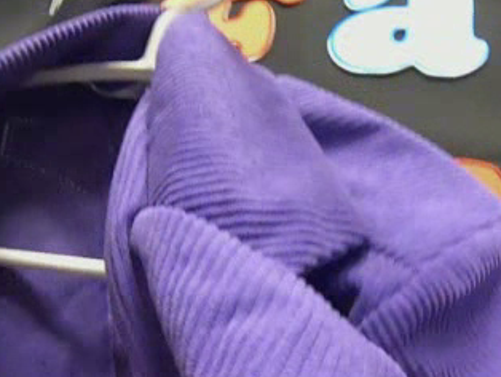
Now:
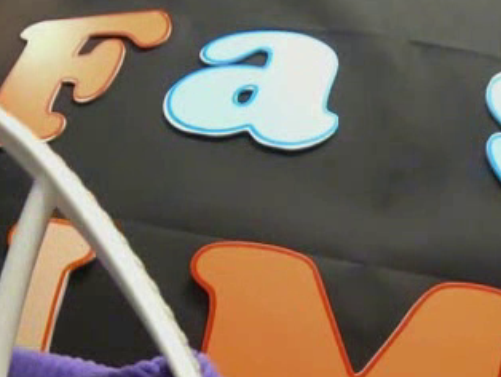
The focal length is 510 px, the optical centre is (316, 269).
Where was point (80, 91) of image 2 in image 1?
[247, 51]
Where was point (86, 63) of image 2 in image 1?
[241, 25]
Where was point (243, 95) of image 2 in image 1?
[398, 34]
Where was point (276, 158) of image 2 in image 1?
[443, 85]
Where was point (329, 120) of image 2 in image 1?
[481, 47]
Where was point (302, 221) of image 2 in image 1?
[477, 134]
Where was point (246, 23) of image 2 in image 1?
out of view
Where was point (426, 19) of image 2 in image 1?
out of view
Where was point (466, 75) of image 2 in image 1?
out of view
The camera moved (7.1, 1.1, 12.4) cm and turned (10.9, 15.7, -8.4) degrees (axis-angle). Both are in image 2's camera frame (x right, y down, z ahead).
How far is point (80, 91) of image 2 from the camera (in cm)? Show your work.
Match in image 1: (247, 51)
Lens distortion: too large to triangulate
Estimated depth ≈ 67.1 cm
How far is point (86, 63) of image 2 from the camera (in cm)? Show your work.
Match in image 1: (241, 25)
Lens distortion: too large to triangulate
Estimated depth ≈ 70.0 cm
